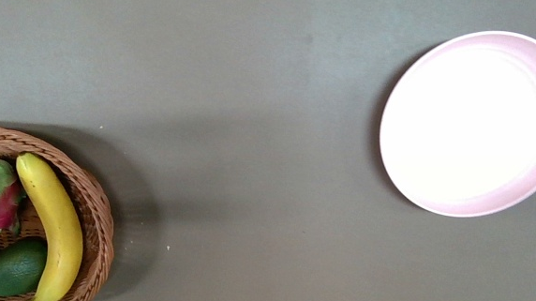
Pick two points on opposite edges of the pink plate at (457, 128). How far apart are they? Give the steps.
Real size ≈ 19.3 cm
Opposite edges: (457, 37), (457, 216)
Apparent size = 216 - 37 = 179 px
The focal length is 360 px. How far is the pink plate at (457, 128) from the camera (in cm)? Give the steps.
Distance = focal length * real size / apparent size = 360 * 19.3 / 179 = 38.8 cm
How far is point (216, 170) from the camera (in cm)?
45.4
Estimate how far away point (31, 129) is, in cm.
46.4
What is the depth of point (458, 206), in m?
0.418
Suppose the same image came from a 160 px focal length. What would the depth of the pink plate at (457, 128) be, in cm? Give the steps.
Distance = focal length * real size / apparent size = 160 * 19.3 / 179 = 17.3 cm
